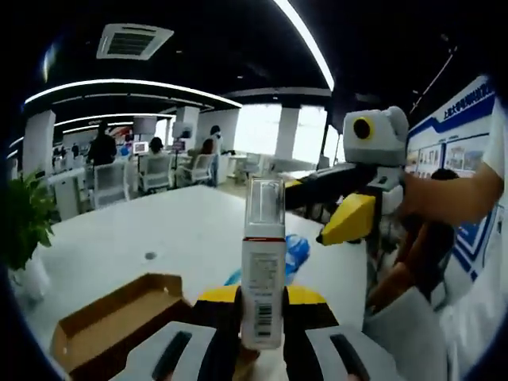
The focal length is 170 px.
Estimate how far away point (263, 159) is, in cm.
514.1
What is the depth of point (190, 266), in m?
0.425
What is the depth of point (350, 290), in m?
0.395
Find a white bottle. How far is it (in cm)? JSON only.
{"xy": [263, 248], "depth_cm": 9.6}
